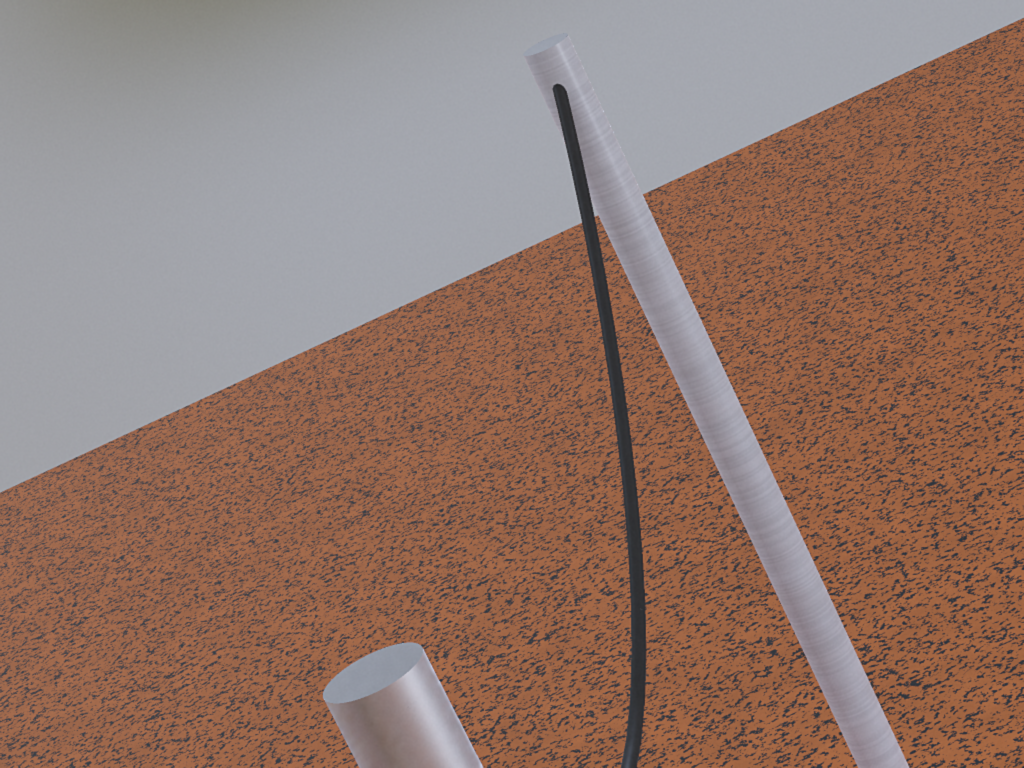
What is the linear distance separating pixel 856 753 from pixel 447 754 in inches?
16.73

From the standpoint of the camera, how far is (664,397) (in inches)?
178.61

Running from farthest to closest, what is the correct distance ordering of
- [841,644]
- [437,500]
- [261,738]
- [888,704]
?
[437,500]
[261,738]
[888,704]
[841,644]

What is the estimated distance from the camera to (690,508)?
4115mm

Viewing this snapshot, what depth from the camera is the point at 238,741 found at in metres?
4.075

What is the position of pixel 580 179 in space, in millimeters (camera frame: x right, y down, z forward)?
(24, -70, 1191)

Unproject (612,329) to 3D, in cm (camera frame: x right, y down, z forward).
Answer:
(3.4, -1.8, 116.5)

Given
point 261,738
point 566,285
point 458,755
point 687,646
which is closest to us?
point 458,755

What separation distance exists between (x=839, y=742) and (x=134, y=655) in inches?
56.66

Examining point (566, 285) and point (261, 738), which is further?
point (566, 285)

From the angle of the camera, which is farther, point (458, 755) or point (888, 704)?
point (888, 704)

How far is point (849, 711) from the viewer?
50.32 inches

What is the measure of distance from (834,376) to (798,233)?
0.658 meters

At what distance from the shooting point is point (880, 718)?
128.3cm

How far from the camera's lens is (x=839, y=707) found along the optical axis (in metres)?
1.279

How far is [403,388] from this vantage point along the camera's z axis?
5111mm

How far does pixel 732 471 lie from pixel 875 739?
118mm

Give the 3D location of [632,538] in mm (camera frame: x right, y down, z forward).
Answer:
(39, 50, 1116)

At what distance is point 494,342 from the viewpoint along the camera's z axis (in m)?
5.120

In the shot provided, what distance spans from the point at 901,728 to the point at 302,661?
3.642 ft

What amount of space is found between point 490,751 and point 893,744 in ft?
8.013

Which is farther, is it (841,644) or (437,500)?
(437,500)

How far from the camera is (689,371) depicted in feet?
4.060
